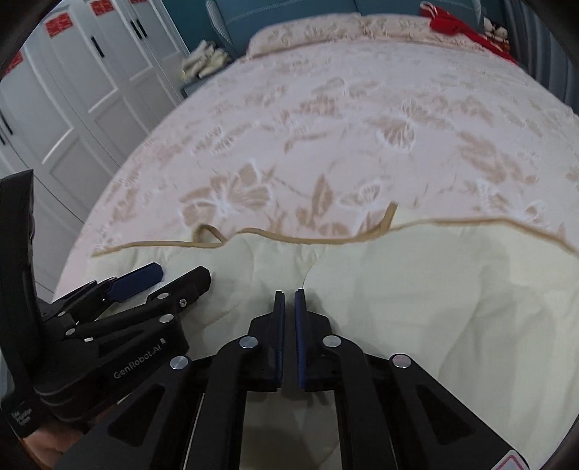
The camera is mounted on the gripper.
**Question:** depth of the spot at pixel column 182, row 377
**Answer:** 5.5 centimetres

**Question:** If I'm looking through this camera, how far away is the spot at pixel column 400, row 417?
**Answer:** 4.4 centimetres

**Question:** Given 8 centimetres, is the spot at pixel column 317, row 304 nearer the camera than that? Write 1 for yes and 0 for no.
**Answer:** 0

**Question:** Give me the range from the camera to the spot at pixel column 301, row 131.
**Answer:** 30.1 centimetres

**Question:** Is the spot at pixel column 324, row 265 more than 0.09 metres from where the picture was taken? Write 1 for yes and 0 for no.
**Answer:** 1

